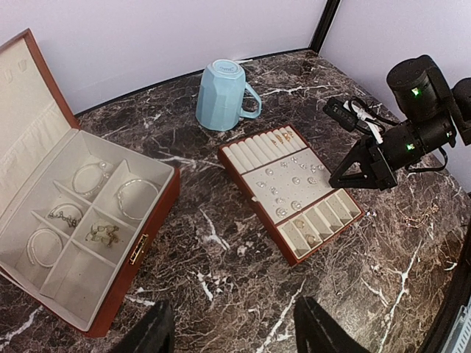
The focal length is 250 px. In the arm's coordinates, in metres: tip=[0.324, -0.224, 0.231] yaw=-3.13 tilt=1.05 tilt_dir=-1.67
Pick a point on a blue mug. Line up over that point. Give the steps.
Blue mug: pixel (223, 87)
Going straight down, the gripper lands at: (202, 327)
Offset right in the image ≈ 0.011 m
Offset up in the image ≈ 0.326 m
Image right, in the arm's axes = (cos(yaw), sin(yaw)) = (cos(-3.13), sin(-3.13)) = (-1.000, -0.012)
Image up, in the arm's axes = (-sin(yaw), cos(yaw)) = (0.012, -1.000)
Move = offset right × image right + offset up × image up = 0.011 × (-1.000, -0.012) + 0.326 × (0.012, -1.000) = (-0.007, -0.326) m
Goal = tip + move = (0.324, -0.224) + (-0.007, -0.326) = (0.317, -0.550) m
Distance to move = √((-0.007)² + (-0.326)²) = 0.326 m
Lined up already (within 0.02 m)? 0.326 ≥ 0.02, so no
